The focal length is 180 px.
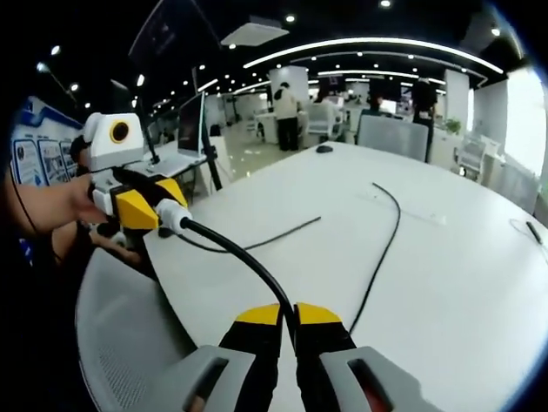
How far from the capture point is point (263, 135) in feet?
14.598

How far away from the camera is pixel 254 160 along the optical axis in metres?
3.546

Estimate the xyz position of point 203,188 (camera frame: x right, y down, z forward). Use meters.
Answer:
(-0.909, -0.229, 2.237)

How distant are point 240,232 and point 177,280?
204 mm

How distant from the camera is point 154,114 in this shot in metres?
4.217

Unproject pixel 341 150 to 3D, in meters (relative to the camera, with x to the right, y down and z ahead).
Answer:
(0.394, -0.333, 1.002)

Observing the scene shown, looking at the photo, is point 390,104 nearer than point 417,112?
No

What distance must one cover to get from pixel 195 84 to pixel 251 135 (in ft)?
14.678

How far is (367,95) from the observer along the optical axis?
4579 millimetres

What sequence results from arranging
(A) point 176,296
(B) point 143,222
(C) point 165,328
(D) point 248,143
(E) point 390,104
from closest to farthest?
(B) point 143,222 → (C) point 165,328 → (A) point 176,296 → (E) point 390,104 → (D) point 248,143

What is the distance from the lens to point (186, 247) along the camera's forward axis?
43.9 cm

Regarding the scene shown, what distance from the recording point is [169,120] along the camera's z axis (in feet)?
14.805

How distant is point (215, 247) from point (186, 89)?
19.750 ft

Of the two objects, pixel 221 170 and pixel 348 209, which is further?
pixel 221 170

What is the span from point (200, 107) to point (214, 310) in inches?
24.10

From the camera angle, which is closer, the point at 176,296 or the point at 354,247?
the point at 176,296

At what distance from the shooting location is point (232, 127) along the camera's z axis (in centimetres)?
530.5

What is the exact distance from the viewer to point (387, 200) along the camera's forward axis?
19.93 inches

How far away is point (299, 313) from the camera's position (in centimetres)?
9.0

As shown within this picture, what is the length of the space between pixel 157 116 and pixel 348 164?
228.23 inches

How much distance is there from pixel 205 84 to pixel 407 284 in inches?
275.79

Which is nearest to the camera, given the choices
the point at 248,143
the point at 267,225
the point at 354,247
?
the point at 354,247

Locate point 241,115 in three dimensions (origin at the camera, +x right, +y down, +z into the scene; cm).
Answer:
(-106.2, -291.1, 535.2)
